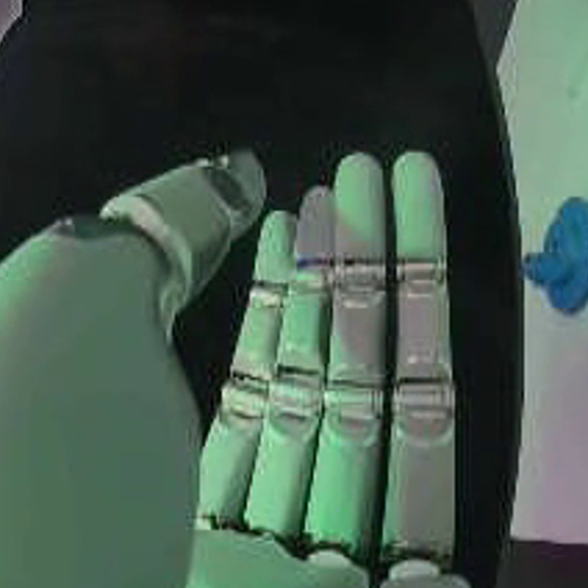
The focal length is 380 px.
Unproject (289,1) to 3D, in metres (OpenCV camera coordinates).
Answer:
(0.026, -0.595, 0.868)

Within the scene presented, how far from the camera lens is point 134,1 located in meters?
0.960

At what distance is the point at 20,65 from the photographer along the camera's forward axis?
963 mm

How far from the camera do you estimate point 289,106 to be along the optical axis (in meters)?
0.778

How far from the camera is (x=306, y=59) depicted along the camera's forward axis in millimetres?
810

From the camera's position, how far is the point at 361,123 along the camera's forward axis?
0.745 metres

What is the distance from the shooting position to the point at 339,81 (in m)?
0.781

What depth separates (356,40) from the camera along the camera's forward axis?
2.649 feet

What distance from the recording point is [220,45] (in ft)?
2.800

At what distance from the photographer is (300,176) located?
2.379ft
